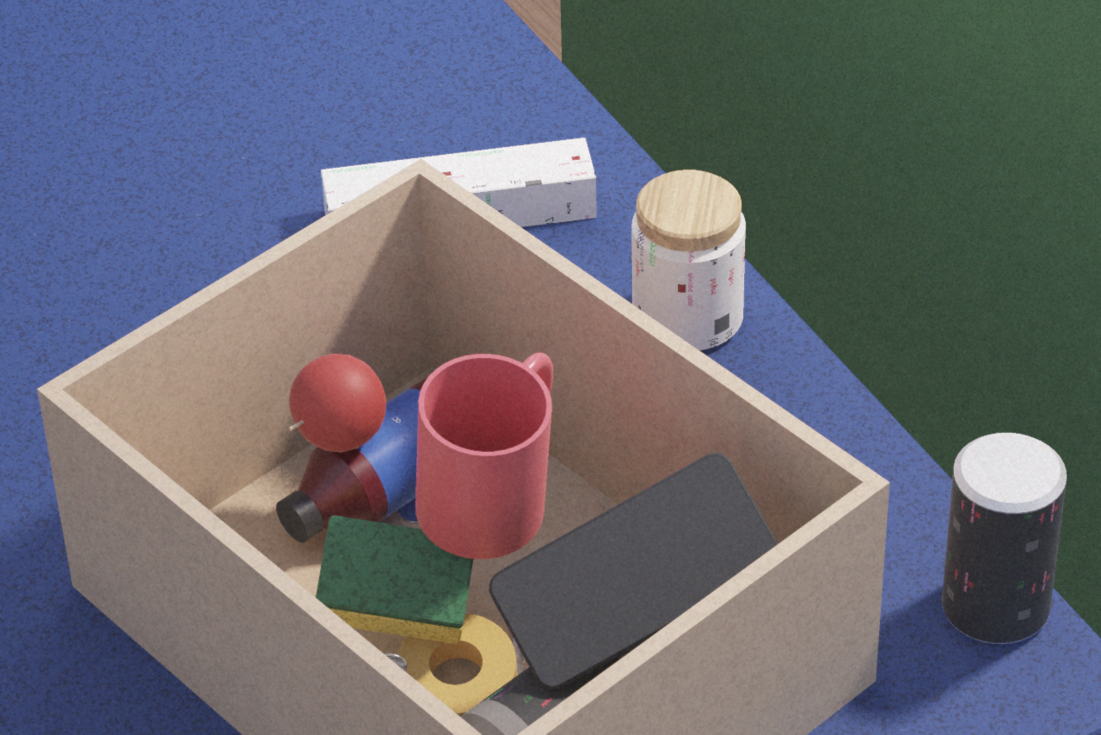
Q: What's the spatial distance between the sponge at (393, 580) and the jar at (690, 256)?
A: About 0.32 m
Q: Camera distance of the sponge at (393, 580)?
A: About 1.93 m
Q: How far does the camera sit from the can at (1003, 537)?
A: About 1.91 m
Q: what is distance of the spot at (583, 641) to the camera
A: About 1.86 m
